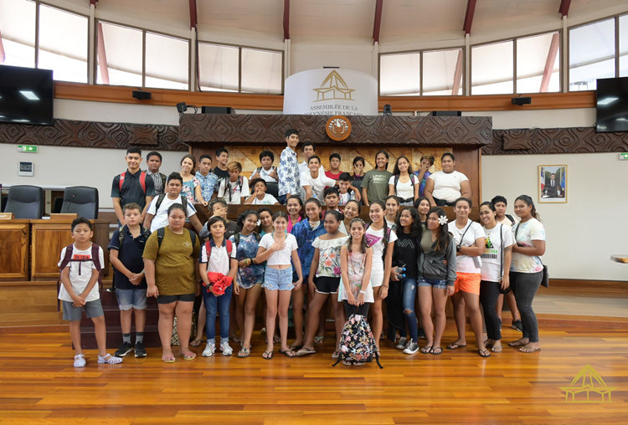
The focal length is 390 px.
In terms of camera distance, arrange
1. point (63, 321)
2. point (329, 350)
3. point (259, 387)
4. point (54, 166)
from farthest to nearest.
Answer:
point (54, 166), point (63, 321), point (329, 350), point (259, 387)

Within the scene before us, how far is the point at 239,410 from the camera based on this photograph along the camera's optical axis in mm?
2480

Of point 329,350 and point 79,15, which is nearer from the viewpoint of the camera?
point 329,350

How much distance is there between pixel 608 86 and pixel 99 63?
33.6ft

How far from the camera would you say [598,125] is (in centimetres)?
776

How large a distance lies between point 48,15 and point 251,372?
837cm

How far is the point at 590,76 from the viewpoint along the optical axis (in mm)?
7984

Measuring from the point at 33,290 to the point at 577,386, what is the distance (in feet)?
18.1

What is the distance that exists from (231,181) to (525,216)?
11.2 ft

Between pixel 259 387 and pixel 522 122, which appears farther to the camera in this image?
pixel 522 122

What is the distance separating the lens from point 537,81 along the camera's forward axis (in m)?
8.41

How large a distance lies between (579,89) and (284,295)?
796 cm

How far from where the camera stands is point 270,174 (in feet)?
17.6

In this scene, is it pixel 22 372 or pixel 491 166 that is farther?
pixel 491 166

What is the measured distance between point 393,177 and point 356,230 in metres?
1.83

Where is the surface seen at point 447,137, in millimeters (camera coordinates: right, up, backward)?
(2405, 1350, -7090)

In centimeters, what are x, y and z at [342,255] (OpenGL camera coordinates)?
(25, -37, -338)

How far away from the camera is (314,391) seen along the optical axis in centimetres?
278

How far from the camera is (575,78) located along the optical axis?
26.6 ft

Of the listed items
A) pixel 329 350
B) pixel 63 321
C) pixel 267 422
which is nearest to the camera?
pixel 267 422

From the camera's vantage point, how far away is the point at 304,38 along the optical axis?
9.27 meters

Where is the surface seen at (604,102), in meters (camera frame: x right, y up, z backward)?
(5.71, 2.17, -7.75)

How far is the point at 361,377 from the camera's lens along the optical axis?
3.06 meters
